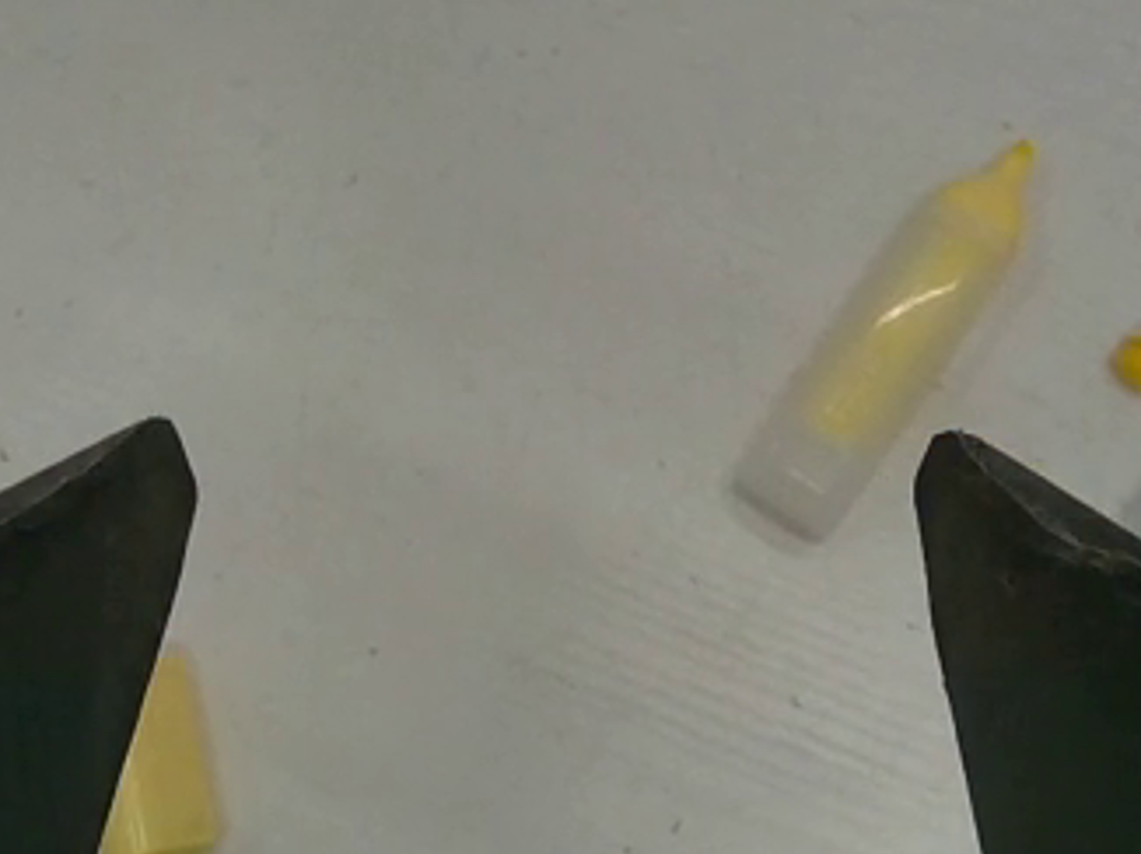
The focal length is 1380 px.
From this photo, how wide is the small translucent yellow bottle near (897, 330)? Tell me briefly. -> Somewhere near 2.5 cm.
